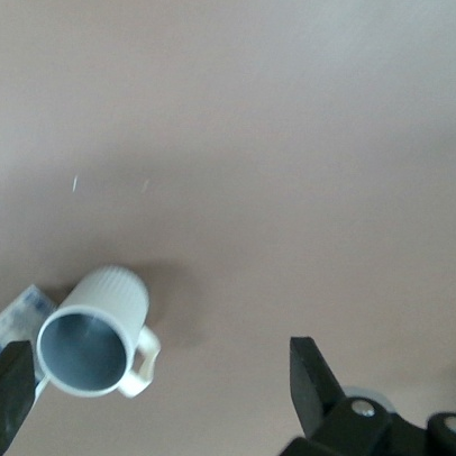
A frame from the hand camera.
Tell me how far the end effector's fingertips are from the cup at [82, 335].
27.7 cm

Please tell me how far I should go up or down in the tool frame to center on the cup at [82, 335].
10.8 cm down

